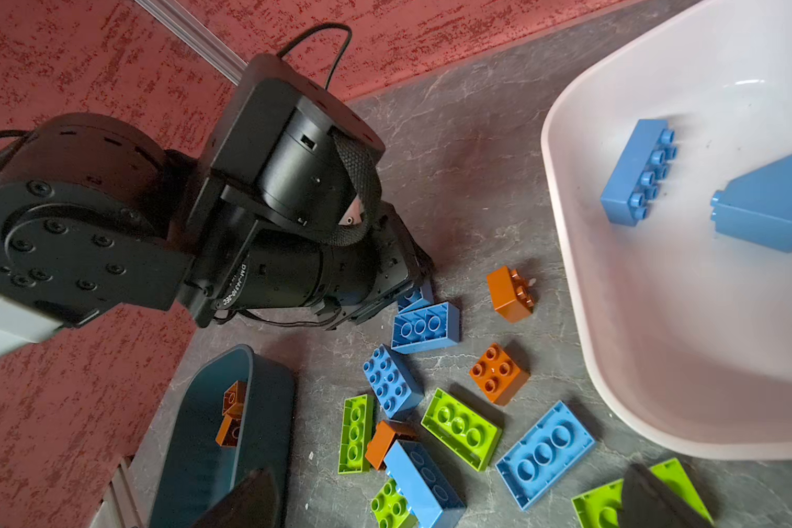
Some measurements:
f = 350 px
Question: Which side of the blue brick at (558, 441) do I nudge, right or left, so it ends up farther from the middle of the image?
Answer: Left.

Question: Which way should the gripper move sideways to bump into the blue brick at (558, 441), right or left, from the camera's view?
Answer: Right.

